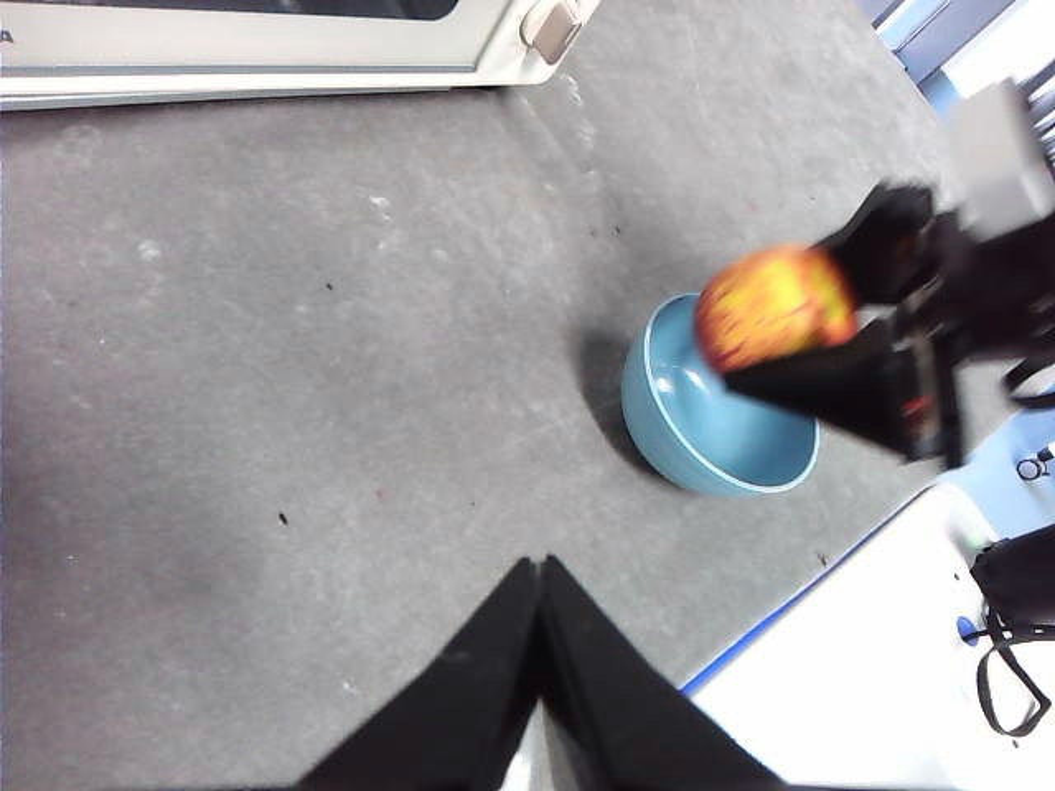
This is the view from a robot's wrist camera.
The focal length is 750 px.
How long is the apple? (Unit: centimetres) Round it. Number only. 7
Which is farther away in this picture, the apple or the bowl? bowl
i wonder if the apple is wider than 7 centimetres no
In three-dimensional space, how far apart are the apple near (772, 310) and the bowl near (721, 419)? (Unit: centimetres) Round it. Number only. 15
